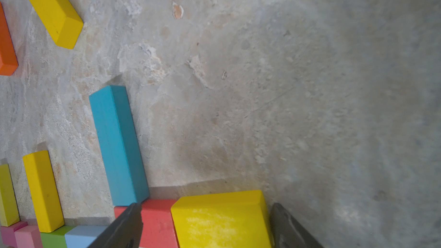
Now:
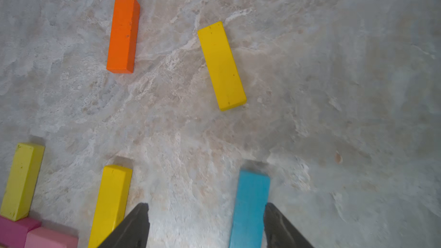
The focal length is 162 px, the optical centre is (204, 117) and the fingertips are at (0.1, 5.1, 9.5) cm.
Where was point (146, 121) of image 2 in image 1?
[39, 101]
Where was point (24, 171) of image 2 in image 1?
out of view
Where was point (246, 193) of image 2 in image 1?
[100, 116]
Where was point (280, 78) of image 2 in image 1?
out of view
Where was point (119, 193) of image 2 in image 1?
[37, 174]
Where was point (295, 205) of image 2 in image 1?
[159, 102]
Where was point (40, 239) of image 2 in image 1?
[20, 234]
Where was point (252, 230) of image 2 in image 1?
[115, 152]
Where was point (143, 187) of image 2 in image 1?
[58, 161]
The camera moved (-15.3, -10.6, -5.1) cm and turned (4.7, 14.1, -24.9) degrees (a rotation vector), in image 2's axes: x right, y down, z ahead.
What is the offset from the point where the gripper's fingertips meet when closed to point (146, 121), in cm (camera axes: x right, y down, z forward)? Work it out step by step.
Same point in image 1: (39, 101)
Lens distortion: small
Corrected for the turn = (39, 101) rotated by (-4.7, -14.1, 24.9) degrees = (-33, 11)
Disparity in x = -33 - 146 = -179 px
Pixels from centre = -33 - 204 = -237 px
Depth = (focal length * move right - pixels from centre * move ahead) / disparity = (162 * (-15.3) - (-237) * (-5.1)) / (-179) = (-2478.6 - 1208.7) / (-179) = -3687.3 / (-179) = 20.6 cm
Right of the camera = (x - centre x) * depth / focal length = (146 - 204) * 20.6 / 162 = -7.4 cm
Down from the camera = (y - centre y) * depth / focal length = (121 - 117) * 20.6 / 162 = 0.5 cm
Offset = (right, down, depth) - fingertips = (-7.4, 0.5, 20.6) - (0.1, 5.1, 9.5) = (-7.5, -4.6, 11.1) cm
Between the fingers? no
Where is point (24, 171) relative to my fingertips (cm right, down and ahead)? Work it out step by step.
Same point in image 1: out of view, so can't triangulate
Estimated depth: about 21.3 cm
Right of the camera: about -23.7 cm
Down from the camera: about 6.5 cm
Offset = (right, down, depth) - fingertips = (-23.7, 6.5, 21.3) - (0.1, 5.1, 9.5) = (-23.8, 1.4, 11.8) cm
Between the fingers? no
